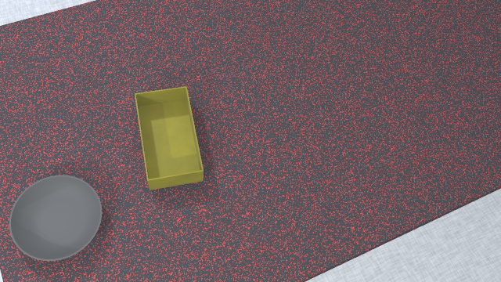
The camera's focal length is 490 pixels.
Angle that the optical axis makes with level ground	63°
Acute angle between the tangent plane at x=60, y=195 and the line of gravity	63°
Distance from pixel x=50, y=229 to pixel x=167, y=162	24.9 centimeters
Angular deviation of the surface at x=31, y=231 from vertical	61°
